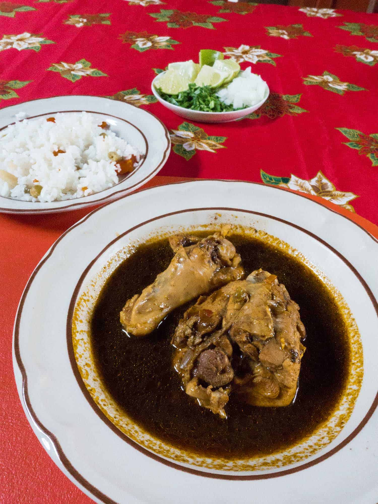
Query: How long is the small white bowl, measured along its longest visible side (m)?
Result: Around 0.113 m
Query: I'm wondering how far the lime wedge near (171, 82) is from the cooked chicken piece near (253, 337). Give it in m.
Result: Around 0.347 m
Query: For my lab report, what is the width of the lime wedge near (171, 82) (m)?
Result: Around 0.028 m
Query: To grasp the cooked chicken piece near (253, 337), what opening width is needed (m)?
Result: Around 0.084 m
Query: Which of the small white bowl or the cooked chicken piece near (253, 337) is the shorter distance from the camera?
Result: The cooked chicken piece
